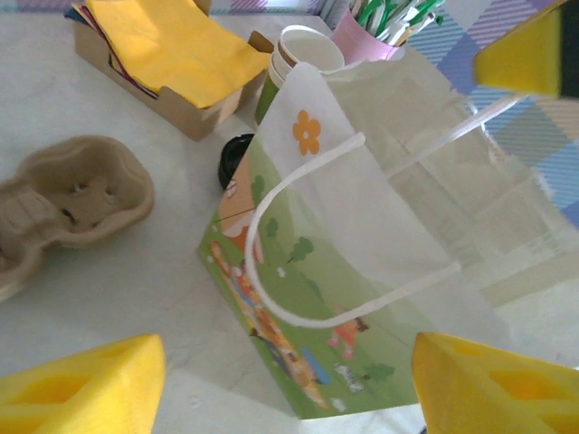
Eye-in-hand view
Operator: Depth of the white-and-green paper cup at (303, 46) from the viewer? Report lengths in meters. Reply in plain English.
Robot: The white-and-green paper cup at (303, 46) lies at roughly 0.439 metres from the camera.
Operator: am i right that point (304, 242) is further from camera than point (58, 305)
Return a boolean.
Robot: False
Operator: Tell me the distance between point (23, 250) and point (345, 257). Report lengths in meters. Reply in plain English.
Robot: The straight-line distance between point (23, 250) and point (345, 257) is 0.264 metres.
